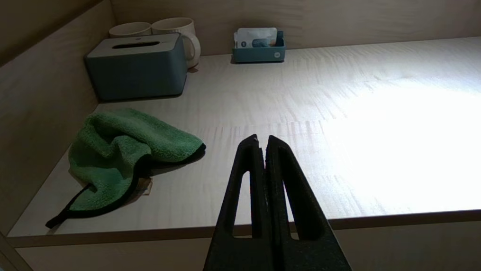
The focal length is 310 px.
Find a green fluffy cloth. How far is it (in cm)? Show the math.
Location: (125, 141)
Opposite edges: (85, 120), (130, 193)
Size in the image = √((130 - 85)² + (193 - 120)²) = 86 px
Physical size ≈ 11.3 cm
Depth = focal length × physical size / size in the image = 310 × 11.3 / 86 = 40.7 cm
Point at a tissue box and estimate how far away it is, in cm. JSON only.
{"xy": [136, 65], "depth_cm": 53.7}
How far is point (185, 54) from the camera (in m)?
0.64
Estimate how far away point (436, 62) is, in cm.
63.2
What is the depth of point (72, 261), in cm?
36.9
